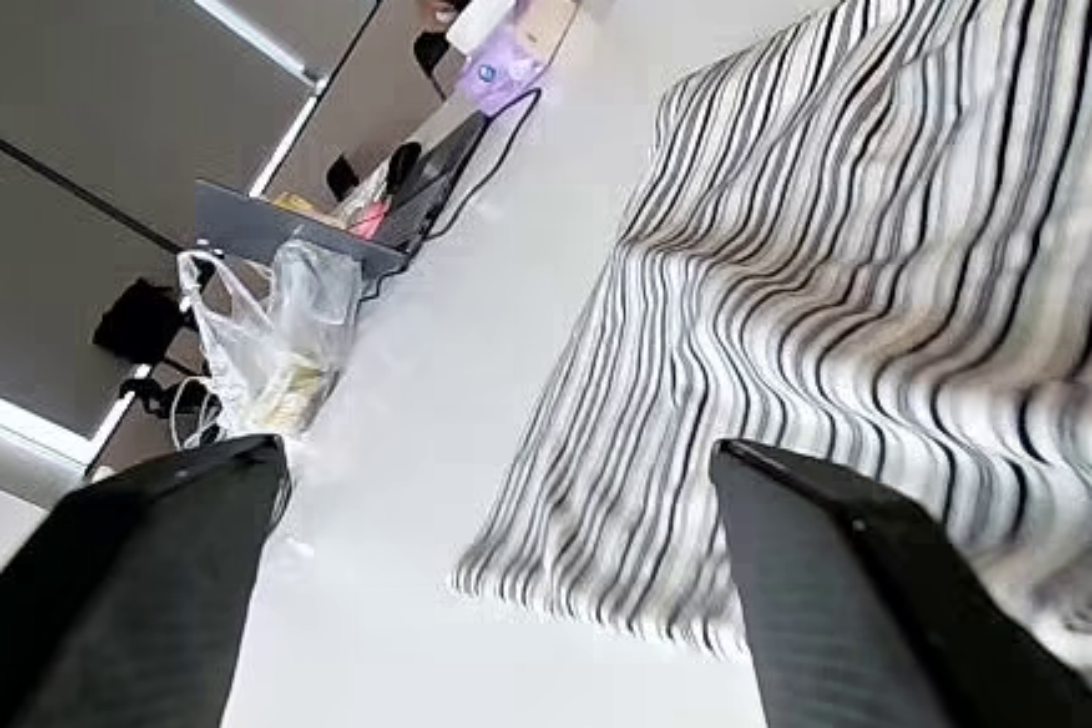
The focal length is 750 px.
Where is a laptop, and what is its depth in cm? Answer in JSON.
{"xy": [240, 223], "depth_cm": 93.9}
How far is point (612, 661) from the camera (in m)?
0.26
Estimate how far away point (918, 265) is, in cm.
22.9
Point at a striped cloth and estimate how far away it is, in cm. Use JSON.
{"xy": [966, 240], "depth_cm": 22.0}
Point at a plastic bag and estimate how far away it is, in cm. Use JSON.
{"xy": [277, 352], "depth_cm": 90.4}
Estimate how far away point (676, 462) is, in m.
0.28
